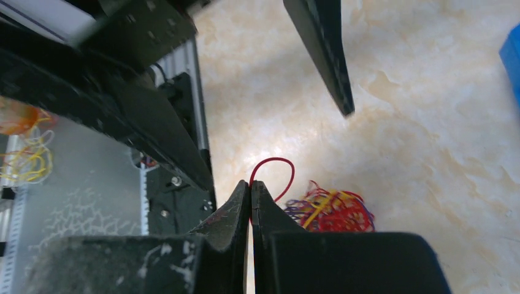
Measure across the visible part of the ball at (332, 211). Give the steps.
Physical size ≈ 9.2 cm
Endpoints: (291, 199), (373, 223)
Size in the image = √((373 - 291)² + (223 - 199)²) = 85 px
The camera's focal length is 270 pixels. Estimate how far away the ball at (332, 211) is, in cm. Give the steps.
Depth = focal length · physical size / size in the image = 270 · 9.2 / 85 = 29.2 cm
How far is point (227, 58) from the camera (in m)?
0.43
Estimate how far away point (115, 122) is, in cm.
11.1
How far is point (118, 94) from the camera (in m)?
0.12
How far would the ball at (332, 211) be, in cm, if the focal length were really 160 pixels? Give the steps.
Depth = focal length · physical size / size in the image = 160 · 9.2 / 85 = 17.3 cm
